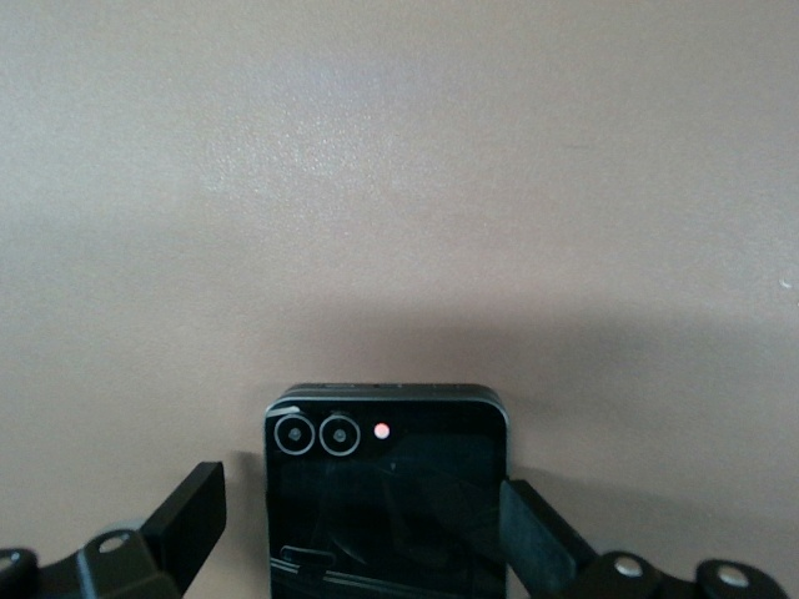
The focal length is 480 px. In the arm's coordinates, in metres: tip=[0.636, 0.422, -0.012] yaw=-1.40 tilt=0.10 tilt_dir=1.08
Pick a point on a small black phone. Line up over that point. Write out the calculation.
Small black phone: at (387, 473)
Going straight down, the gripper lands at: (370, 477)
Gap right in the image: about 0.008 m
Gap up in the image: about 0.011 m
Image right, in the arm's axes = (cos(yaw), sin(yaw)) = (cos(-1.40), sin(-1.40)) = (0.170, -0.985)
Image up, in the arm's axes = (-sin(yaw), cos(yaw)) = (0.985, 0.170)
Move = gap right * image right + gap up * image up = 0.008 * (0.170, -0.985) + 0.011 * (0.985, 0.170) = (0.012, -0.006) m
Goal = tip + move = (0.636, 0.422) + (0.012, -0.006) = (0.648, 0.416) m
Length of the move = sqrt(0.012^2 + (-0.006)^2) = 0.013 m
Lined up already (within 0.02 m)? 0.013 < 0.02, so yes
